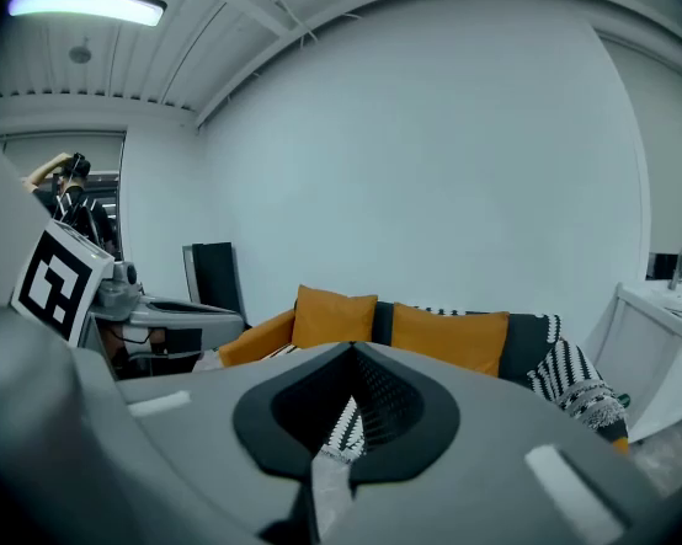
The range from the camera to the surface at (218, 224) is 1897 mm.
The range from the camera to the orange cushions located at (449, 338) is 668 mm.
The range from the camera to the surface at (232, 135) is 1517 mm.
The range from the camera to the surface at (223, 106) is 1553 mm.
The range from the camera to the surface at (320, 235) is 1162 mm.
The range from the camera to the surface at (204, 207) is 2038 mm.
